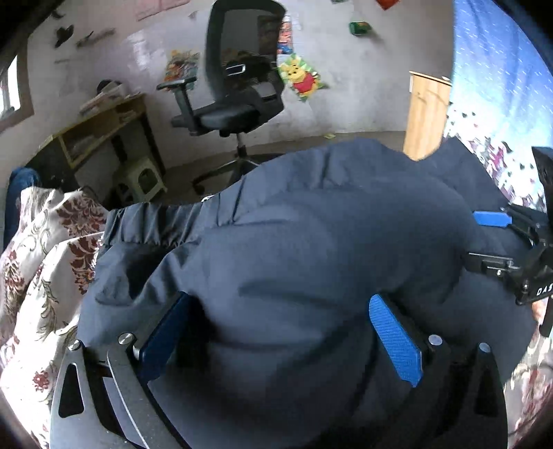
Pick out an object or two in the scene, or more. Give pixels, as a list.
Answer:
- elastic hem (156,221)
- dark navy padded jacket (311,242)

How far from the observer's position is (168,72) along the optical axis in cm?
105.3

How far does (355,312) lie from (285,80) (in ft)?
5.787

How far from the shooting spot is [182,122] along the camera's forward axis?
778 mm

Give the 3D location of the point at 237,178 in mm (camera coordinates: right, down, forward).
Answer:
(-208, -276, 1053)

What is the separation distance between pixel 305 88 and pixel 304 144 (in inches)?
19.25

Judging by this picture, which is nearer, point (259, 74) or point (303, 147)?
point (259, 74)

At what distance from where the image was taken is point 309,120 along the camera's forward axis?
1.642 metres

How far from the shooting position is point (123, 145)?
1.272 m

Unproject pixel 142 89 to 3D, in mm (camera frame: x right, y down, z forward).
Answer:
(-1011, -1068, 1061)

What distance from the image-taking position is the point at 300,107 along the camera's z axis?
1544mm

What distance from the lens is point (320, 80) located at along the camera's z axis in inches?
55.21

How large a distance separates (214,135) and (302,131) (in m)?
0.751

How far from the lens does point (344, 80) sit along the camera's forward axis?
1427mm

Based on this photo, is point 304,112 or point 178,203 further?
point 304,112

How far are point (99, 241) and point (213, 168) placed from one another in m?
1.241

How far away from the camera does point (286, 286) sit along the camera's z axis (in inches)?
4.43

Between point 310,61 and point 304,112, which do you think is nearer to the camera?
point 310,61
